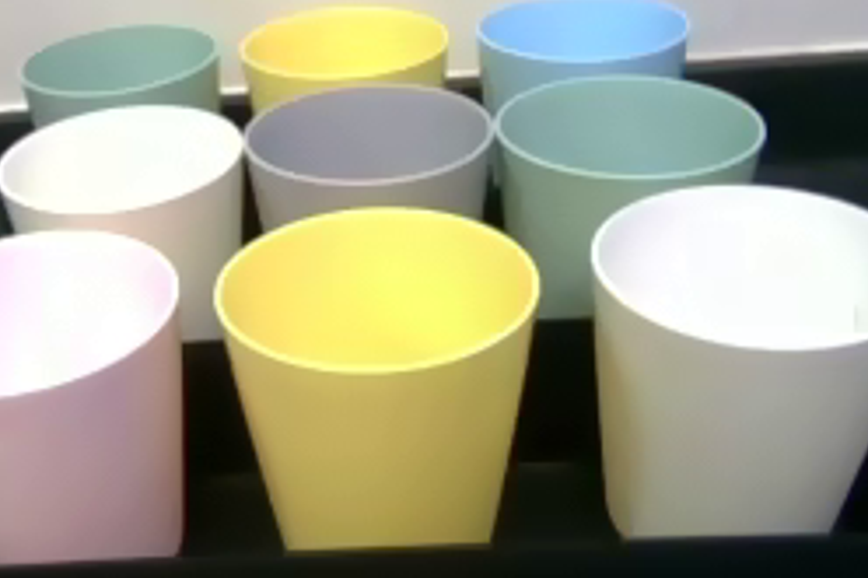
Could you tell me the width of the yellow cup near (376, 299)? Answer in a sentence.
The span of the yellow cup near (376, 299) from edge to edge is 66 mm.

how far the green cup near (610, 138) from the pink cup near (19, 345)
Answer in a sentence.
The pink cup near (19, 345) lies at a distance from the green cup near (610, 138) of about 195 mm.

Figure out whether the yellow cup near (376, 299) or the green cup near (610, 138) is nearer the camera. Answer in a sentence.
Of the two, the green cup near (610, 138) and the yellow cup near (376, 299), the one nearest the camera is the yellow cup.

